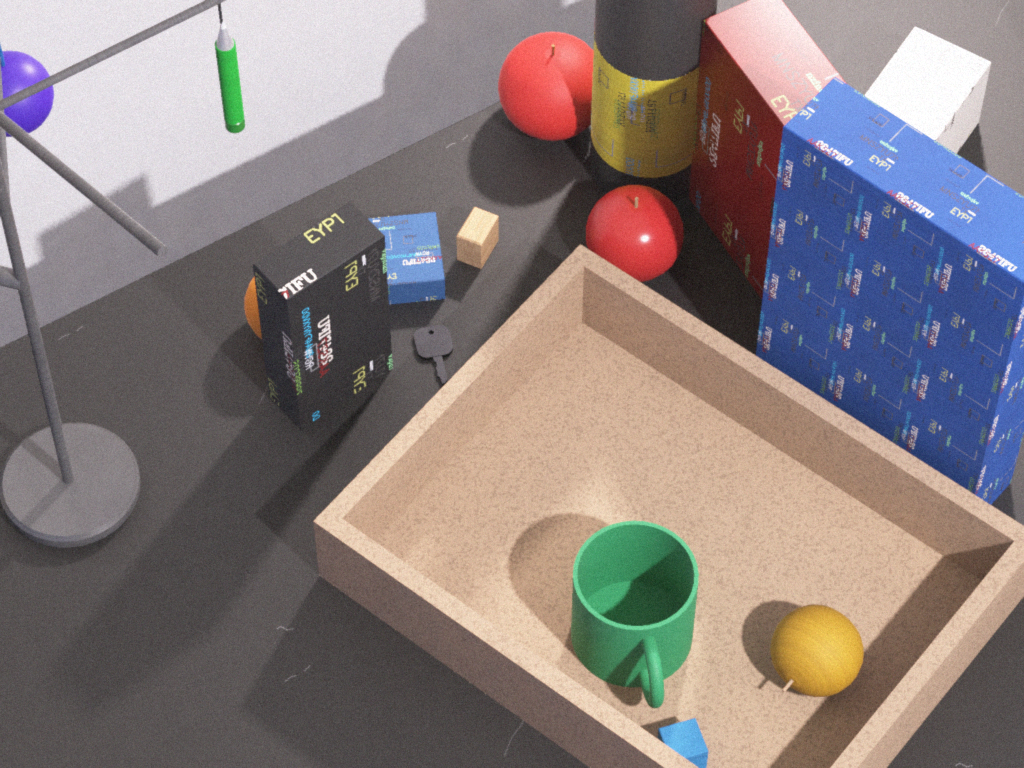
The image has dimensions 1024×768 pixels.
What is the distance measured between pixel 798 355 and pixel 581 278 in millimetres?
172

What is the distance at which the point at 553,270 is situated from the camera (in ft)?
7.492

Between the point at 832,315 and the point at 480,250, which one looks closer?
the point at 832,315

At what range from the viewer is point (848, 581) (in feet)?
6.993

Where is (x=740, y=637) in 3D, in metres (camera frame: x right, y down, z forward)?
(0.159, 0.177, 2.107)

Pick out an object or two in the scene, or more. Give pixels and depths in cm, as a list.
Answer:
- mug (634, 605): 211.6 cm
- box (899, 287): 200.2 cm

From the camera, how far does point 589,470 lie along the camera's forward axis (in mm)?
2182

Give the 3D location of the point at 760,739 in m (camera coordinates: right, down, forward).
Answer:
(0.170, 0.243, 2.063)

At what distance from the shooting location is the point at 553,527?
2156 millimetres

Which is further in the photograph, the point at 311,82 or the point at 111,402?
the point at 311,82

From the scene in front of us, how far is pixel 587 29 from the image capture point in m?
2.683

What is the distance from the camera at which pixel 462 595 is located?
2.125 meters

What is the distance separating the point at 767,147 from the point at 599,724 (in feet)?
1.425

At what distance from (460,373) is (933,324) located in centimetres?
34.7

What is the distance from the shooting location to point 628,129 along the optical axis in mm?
2239

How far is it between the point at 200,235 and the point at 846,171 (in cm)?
79.6

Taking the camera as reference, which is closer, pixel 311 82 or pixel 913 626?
pixel 913 626

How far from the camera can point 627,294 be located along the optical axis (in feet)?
7.155
